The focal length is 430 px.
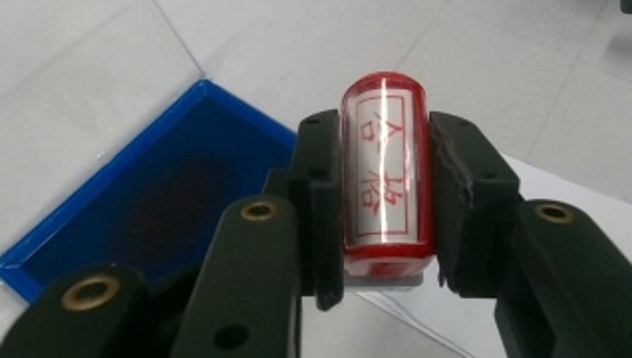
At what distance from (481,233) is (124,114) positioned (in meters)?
0.227

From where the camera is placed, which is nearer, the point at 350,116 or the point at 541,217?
the point at 541,217

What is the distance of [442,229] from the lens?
0.094 meters

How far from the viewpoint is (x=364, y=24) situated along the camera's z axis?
28.1 centimetres

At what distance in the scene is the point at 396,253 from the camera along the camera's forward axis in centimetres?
9.7

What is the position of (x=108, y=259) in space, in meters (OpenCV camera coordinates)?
(-0.091, 0.036, 0.198)

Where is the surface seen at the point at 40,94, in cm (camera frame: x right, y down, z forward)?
(-15.7, -4.8, 26.2)

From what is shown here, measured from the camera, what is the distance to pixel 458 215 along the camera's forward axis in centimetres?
8.5

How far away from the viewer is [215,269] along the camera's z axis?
0.218 ft

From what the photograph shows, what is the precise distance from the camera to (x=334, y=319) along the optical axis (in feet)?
0.633

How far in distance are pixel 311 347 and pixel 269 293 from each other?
138mm

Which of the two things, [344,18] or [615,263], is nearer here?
[615,263]

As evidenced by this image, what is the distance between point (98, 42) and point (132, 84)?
0.115 feet

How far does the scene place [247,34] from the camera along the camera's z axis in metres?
0.281

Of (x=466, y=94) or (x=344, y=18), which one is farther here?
(x=344, y=18)

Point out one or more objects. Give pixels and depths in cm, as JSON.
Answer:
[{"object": "blue tray", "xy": [146, 193], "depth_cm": 21.3}, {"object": "white label bearing red characters", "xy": [384, 174], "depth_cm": 9.9}]

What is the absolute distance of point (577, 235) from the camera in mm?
70

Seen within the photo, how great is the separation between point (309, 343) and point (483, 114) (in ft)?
0.516
